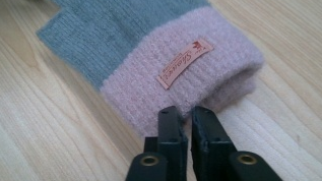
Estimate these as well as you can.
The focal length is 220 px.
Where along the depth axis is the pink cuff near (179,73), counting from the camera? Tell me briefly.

It's about 9.2cm away.

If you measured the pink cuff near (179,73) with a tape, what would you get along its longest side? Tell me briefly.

I'd guess 6.7cm.

